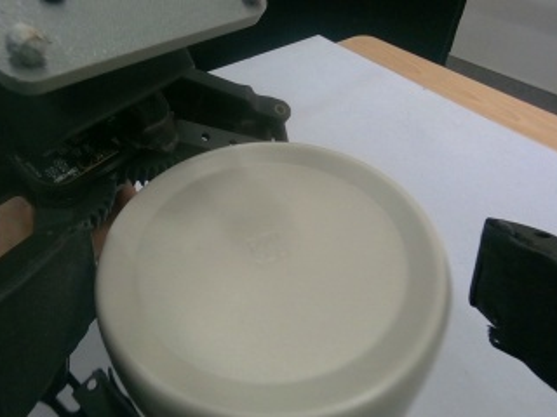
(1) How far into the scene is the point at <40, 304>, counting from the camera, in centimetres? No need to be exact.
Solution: About 6 centimetres.
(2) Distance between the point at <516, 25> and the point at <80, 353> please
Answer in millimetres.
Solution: approx 1991 millimetres
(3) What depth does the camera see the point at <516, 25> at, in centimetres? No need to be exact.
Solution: The depth is 165 centimetres.
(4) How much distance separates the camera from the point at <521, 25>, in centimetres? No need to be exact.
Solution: The depth is 163 centimetres.
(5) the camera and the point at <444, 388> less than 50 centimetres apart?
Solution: Yep
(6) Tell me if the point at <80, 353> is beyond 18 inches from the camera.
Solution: Nope
